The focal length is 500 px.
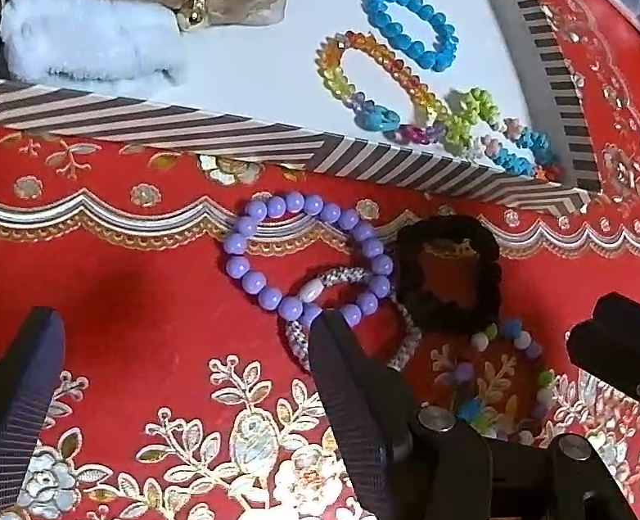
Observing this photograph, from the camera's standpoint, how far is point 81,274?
0.179 meters

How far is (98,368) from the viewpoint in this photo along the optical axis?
6.79 inches

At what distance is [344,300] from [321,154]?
0.207 ft

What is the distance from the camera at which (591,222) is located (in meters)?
0.313

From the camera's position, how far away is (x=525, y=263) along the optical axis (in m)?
0.273

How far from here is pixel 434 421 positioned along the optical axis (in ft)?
0.289

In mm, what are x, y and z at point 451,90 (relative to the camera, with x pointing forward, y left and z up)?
(287, -83, 97)

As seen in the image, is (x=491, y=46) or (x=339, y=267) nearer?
(x=339, y=267)

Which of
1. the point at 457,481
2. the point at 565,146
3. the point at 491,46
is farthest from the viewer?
the point at 491,46

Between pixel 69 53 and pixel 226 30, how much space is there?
9.7 centimetres

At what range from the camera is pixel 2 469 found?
0.067m

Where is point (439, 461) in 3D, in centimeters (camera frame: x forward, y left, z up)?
(7.8, -2.1, -3.3)

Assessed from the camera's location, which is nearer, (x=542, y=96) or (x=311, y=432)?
(x=311, y=432)

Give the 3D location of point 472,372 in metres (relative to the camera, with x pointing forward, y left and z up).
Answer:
(0.237, -0.077, -0.055)

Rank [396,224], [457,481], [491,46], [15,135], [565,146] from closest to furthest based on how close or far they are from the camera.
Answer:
1. [457,481]
2. [15,135]
3. [396,224]
4. [565,146]
5. [491,46]

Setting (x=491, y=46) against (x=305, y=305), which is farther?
(x=491, y=46)

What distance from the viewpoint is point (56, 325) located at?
10.4 cm

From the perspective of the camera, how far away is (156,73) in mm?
201

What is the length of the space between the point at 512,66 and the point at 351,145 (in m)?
0.195

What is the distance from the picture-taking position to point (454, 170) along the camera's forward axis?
22.7 centimetres

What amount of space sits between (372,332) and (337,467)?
59mm

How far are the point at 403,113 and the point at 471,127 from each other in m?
0.050

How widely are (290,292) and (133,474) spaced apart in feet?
0.317
